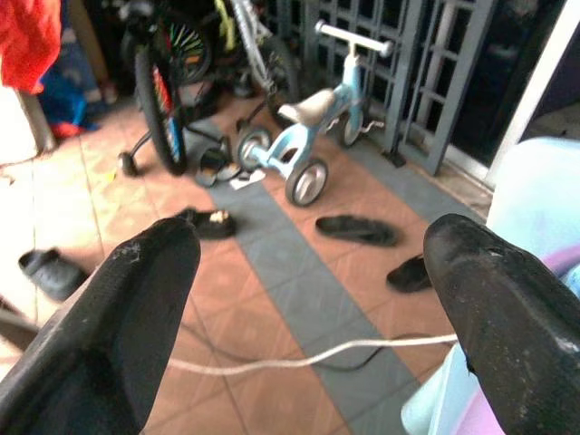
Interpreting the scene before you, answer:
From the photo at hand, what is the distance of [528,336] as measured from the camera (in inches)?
2.43

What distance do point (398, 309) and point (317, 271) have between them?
0.237 m

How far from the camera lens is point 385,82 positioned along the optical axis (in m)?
1.330

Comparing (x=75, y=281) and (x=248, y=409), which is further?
(x=75, y=281)

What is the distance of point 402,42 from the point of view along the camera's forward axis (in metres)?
1.141

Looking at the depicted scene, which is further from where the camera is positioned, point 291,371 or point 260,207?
point 260,207

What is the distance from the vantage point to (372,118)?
1.396 meters

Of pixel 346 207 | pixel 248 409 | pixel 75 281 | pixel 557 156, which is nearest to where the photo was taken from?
pixel 557 156

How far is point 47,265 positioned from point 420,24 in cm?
128.3

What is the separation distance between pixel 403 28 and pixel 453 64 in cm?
19.3

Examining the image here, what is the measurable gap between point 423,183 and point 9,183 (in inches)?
59.41

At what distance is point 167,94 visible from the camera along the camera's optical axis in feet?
4.146

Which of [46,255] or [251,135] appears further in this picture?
[251,135]

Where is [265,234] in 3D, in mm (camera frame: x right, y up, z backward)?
(-83, -51, -1135)

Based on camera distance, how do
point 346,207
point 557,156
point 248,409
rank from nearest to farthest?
point 557,156
point 248,409
point 346,207

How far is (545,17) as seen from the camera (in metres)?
0.941

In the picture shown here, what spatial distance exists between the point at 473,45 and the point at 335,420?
1.001 metres

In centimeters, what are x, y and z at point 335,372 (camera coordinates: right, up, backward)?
(9.9, -36.0, -84.8)

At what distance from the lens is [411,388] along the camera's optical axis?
0.815 metres

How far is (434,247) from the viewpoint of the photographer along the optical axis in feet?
0.313

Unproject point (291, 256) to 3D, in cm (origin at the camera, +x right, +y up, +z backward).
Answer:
(-0.5, -11.5, -107.1)

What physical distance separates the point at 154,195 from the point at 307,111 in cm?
60.0

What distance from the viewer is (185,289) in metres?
0.092
